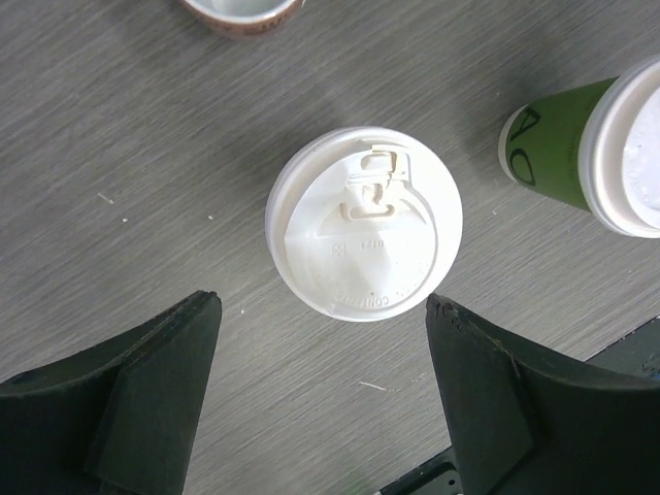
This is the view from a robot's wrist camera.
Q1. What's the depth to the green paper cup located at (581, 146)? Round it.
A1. Roughly 20 centimetres from the viewpoint.

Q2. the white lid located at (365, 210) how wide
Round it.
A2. Just about 9 centimetres.

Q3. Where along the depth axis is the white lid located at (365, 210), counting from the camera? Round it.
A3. It's roughly 17 centimetres from the lens.

